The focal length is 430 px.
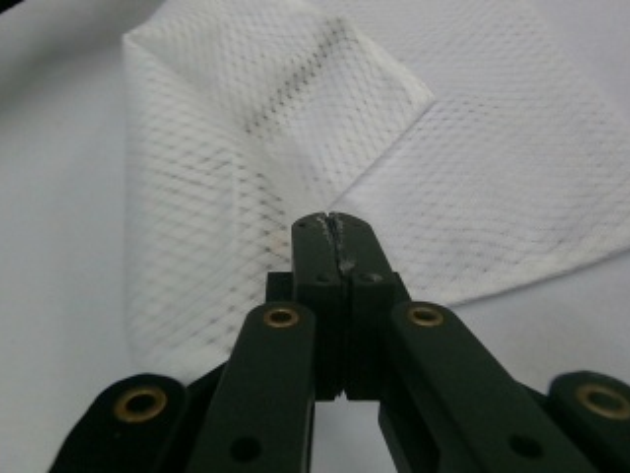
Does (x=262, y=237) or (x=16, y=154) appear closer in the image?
(x=262, y=237)

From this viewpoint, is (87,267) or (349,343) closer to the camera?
(349,343)

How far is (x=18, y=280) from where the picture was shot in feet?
0.773

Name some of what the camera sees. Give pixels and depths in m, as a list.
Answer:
- folded bag [477, 168]: 0.205 m

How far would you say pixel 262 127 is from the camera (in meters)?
0.236

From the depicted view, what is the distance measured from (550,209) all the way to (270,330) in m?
0.163

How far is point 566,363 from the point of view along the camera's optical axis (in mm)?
158

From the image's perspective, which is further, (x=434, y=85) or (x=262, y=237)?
(x=434, y=85)

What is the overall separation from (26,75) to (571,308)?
1.319 feet

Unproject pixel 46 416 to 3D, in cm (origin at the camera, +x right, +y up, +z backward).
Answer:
(-12.5, -8.4, -19.3)

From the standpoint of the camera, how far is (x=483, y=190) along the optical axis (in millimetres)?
199

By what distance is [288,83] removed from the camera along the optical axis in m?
0.241

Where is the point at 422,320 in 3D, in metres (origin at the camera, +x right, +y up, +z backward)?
(0.018, -0.014, -0.074)

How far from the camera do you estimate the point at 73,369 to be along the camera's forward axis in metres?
0.201

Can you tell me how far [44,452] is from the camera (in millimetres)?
186

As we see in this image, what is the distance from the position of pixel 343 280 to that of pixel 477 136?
16.2 centimetres

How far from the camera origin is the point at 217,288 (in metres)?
0.132

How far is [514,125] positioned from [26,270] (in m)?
0.274
